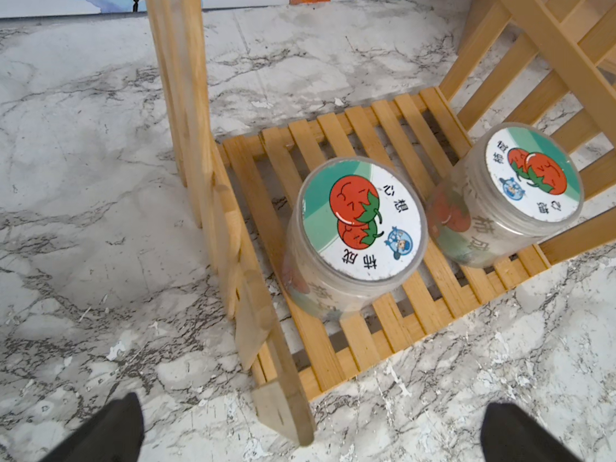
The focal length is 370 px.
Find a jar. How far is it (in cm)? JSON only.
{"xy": [508, 197], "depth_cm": 24.9}
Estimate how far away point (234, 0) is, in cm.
43.2
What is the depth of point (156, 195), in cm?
31.2
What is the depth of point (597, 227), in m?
0.296
